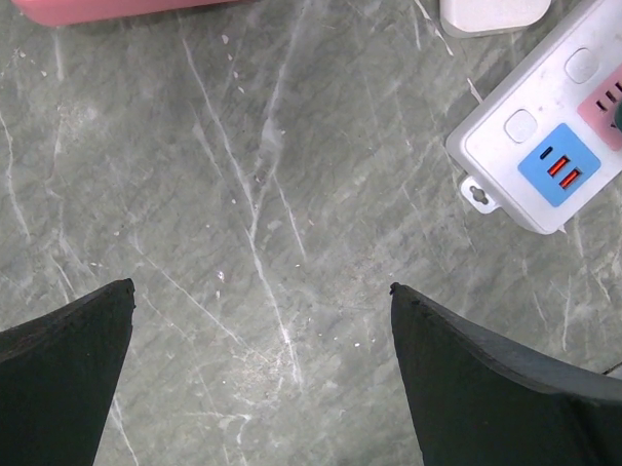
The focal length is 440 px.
Input: In a coordinate system for this image where y increases upward, would the white adapter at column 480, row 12 get a higher y value than the white power strip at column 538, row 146?
Output: yes
Input: Discarding the one that sits higher in the picture, which of the white adapter or the white power strip is kept?
Output: the white power strip
